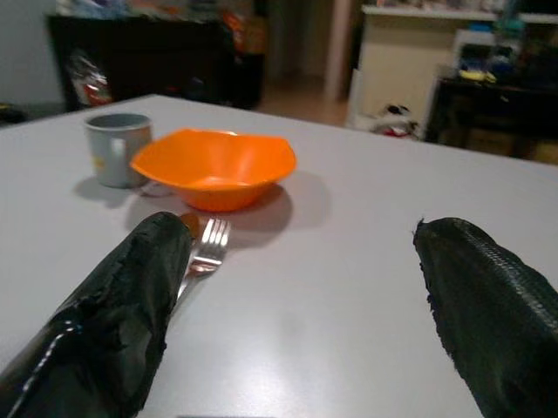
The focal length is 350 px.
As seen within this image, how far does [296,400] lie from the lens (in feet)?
0.724

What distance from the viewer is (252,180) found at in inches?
18.57

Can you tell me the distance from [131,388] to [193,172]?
420 mm

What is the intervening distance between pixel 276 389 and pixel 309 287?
0.101 metres

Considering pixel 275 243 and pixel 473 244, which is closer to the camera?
pixel 473 244

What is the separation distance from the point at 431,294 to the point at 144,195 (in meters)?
0.404

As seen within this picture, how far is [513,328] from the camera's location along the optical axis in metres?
0.062

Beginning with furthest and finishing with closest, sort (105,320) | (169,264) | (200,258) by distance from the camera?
(200,258), (169,264), (105,320)

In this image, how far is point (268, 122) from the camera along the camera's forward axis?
78.6 cm

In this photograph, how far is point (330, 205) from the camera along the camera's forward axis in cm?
44.3

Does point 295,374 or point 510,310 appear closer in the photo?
point 510,310

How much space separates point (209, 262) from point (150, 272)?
0.845 feet

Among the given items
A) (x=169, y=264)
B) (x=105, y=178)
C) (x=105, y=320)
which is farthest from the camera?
(x=105, y=178)

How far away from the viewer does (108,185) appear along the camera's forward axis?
1.477 ft

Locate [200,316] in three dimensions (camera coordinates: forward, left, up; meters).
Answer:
(0.276, 0.061, -0.087)

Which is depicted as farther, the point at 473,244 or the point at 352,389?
the point at 352,389

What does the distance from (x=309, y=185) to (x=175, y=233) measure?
1.321 ft

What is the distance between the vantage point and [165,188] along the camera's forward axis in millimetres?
455

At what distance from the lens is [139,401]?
6.9 centimetres

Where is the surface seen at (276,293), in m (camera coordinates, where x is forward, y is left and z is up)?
(0.303, 0.002, -0.076)

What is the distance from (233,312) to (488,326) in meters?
0.234

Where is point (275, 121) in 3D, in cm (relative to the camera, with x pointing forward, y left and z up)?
(79.5, 0.9, 18.9)

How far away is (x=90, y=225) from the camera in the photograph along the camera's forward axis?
0.376 meters
